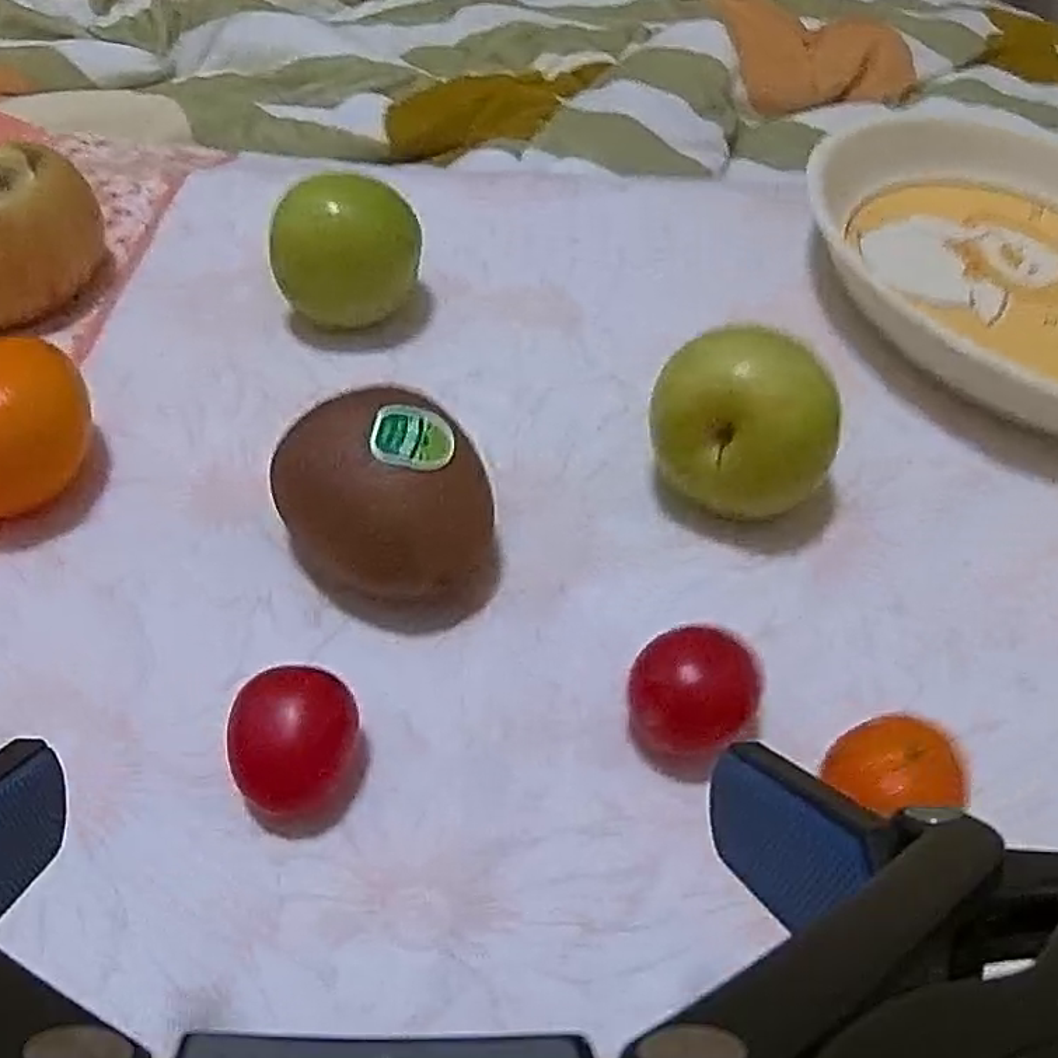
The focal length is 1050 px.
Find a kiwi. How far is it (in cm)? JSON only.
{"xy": [377, 479], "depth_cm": 25.8}
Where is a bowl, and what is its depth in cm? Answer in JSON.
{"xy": [1047, 283], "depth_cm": 35.4}
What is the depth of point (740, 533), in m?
0.287
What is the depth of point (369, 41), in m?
0.947
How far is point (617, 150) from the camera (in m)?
0.708
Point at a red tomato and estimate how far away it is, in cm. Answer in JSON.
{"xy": [292, 732], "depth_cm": 22.8}
